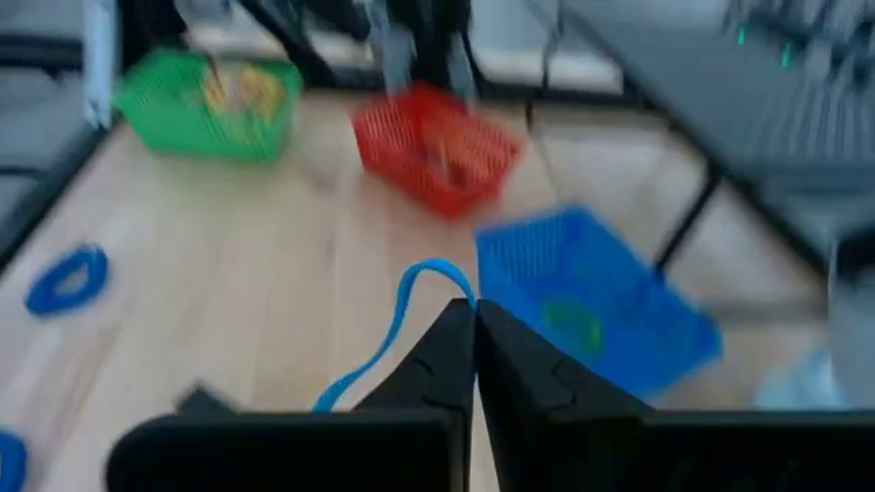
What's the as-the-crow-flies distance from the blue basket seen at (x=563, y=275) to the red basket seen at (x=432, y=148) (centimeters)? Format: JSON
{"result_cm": 21.8}
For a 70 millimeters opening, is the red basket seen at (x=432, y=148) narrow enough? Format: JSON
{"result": false}
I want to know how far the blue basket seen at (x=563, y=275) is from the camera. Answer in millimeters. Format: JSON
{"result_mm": 395}
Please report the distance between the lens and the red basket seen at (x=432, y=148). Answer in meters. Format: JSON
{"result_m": 0.516}
